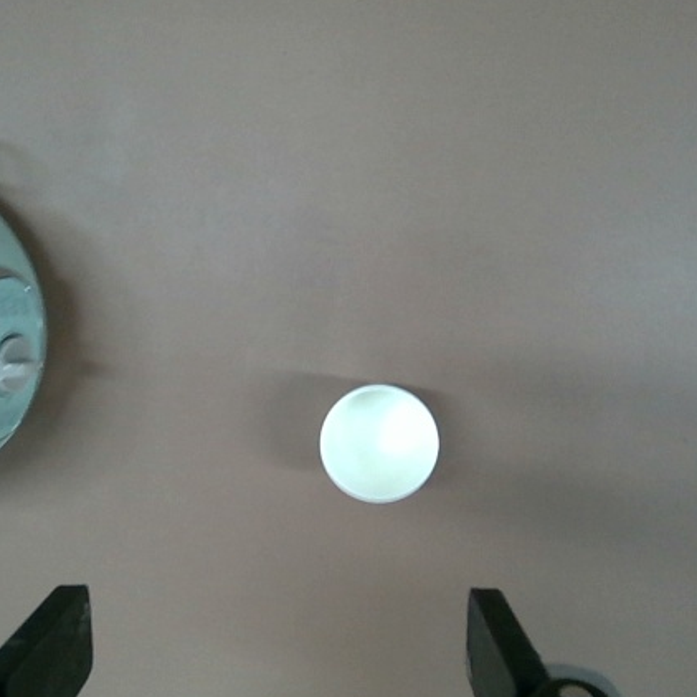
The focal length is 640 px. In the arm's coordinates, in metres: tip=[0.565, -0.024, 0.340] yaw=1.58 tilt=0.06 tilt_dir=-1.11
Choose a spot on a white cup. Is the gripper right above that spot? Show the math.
White cup: at (377, 431)
Where the gripper would land: (327, 428)
Error right in the image ≈ 0.033 m
Error up in the image ≈ -0.004 m
Image right, in the arm's axes = (cos(yaw), sin(yaw)) = (cos(1.58), sin(1.58)) = (-0.009, 1.000)
Image up, in the arm's axes = (-sin(yaw), cos(yaw)) = (-1.000, -0.009)
Move = error right × image right + error up × image up = 0.033 × (-0.009, 1.000) + (-0.004) × (-1.000, -0.009) = (0.004, 0.033) m
Goal = tip + move = (0.565, -0.024) + (0.004, 0.033) = (0.569, 0.009) m
Distance to move = √(0.004² + 0.033²) = 0.033 m
Lined up (within 0.02 m)? 0.033 ≥ 0.02, so no
